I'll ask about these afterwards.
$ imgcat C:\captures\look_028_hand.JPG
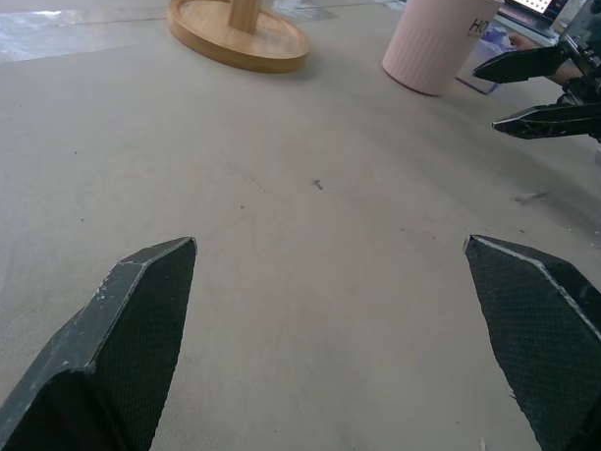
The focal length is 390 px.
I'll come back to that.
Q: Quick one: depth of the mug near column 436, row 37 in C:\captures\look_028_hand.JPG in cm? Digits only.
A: 36.2
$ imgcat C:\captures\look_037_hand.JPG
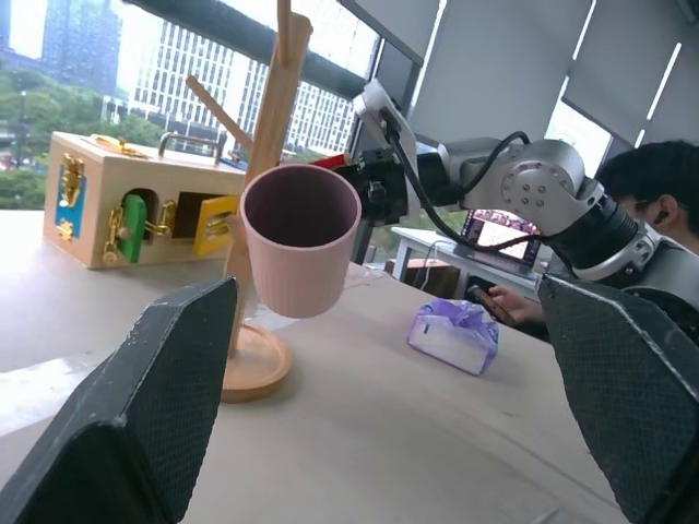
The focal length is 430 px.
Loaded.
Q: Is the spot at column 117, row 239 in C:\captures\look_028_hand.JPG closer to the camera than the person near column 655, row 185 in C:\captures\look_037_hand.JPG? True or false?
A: True.
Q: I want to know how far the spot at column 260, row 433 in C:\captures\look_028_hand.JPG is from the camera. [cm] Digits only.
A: 12.6
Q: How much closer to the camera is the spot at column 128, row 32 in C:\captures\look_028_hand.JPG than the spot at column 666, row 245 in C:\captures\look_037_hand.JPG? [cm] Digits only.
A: 6.9
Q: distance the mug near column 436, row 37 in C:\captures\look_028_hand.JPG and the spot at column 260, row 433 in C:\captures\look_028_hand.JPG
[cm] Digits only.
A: 36.9
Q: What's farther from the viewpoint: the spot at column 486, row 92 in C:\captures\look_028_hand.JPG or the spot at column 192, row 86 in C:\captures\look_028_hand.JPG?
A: spot at column 486, row 92 in C:\captures\look_028_hand.JPG
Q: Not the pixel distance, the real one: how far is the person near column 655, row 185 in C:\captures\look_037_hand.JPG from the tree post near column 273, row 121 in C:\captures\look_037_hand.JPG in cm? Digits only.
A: 87.4
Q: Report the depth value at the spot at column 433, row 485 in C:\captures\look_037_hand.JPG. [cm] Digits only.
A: 30.5
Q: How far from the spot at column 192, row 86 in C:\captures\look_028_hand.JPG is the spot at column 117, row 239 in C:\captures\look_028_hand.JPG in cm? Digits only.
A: 15.2
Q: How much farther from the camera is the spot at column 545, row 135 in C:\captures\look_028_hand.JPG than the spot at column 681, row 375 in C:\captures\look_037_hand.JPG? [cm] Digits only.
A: 24.3
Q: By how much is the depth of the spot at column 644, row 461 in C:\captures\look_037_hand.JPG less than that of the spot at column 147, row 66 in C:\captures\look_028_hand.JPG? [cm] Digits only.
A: 21.0
